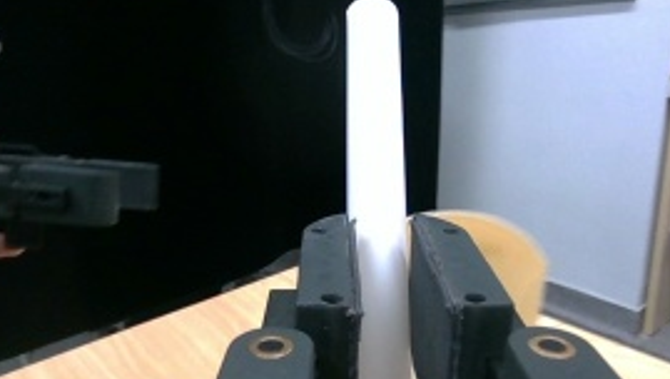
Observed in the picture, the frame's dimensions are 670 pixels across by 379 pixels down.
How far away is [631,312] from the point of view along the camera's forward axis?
1559 millimetres

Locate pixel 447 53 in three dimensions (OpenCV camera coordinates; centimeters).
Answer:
(38.6, -46.5, 189.7)

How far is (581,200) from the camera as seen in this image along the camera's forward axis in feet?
5.356

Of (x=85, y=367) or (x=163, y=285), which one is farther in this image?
(x=163, y=285)

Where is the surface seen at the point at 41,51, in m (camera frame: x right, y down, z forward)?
(-0.694, -0.325, 1.294)

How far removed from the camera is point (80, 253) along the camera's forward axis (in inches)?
55.99

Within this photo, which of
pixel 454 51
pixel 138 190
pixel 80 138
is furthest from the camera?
pixel 454 51

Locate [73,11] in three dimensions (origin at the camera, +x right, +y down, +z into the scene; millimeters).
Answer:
(-626, -425, 1319)

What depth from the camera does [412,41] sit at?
5.665 feet

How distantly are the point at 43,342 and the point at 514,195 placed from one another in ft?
4.864

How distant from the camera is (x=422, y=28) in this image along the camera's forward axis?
1.727m

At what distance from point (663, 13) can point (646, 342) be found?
2.855 feet

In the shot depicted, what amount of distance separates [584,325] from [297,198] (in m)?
0.978

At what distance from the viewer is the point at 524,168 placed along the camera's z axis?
175.6 cm

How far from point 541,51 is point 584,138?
28.8cm

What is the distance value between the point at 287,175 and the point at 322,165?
0.457 feet

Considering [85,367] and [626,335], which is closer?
[85,367]

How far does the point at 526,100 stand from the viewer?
170.4 centimetres

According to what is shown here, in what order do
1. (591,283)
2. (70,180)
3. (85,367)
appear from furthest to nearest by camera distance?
(591,283) > (85,367) > (70,180)

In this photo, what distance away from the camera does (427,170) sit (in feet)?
6.131

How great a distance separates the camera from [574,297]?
1.699 metres

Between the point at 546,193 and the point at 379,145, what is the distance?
5.706ft

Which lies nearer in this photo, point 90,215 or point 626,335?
point 90,215
